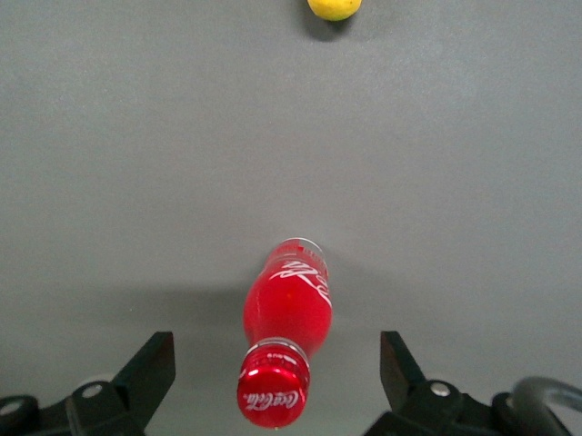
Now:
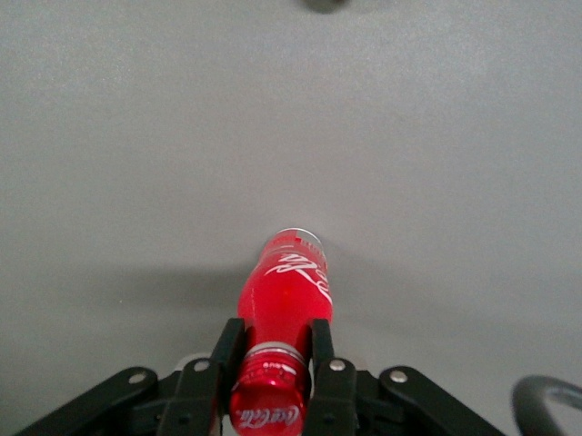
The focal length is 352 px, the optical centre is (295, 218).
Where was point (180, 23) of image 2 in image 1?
[192, 49]
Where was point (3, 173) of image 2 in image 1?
[24, 188]
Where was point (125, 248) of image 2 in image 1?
[136, 258]
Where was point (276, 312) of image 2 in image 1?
[283, 313]
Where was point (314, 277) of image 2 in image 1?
[314, 282]
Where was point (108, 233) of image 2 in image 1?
[121, 244]
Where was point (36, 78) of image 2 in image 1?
[59, 100]
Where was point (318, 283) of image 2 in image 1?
[318, 287]
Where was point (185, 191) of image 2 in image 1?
[194, 204]
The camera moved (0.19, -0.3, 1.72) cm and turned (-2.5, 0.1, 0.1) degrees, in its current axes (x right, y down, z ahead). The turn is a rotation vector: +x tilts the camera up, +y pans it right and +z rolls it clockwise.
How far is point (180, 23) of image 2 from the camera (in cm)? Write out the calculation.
In image 1: (192, 49)
Lens distortion: small
With the camera's turn undone = (192, 49) rotated by (2.5, -0.1, -0.1) degrees = (189, 30)
Disparity in x = 189 − 180 = 9 px, too small to triangulate
Estimated depth ≈ 27.2 cm
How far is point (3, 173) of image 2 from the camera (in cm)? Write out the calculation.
In image 1: (24, 188)
Lens distortion: small
With the camera's turn undone = (24, 188) rotated by (2.5, -0.1, -0.1) degrees = (22, 173)
Disparity in x = 22 − 3 = 19 px
Pixels from centre = 22 − 295 = -273 px
Depth = (focal length × move right − pixels from centre × move ahead) / disparity = (352 × 0.19 − (-273) × 1.72) / 19 = (66.88 − (-469.56)) / 19 = 536.44 / 19 = 28.2 cm
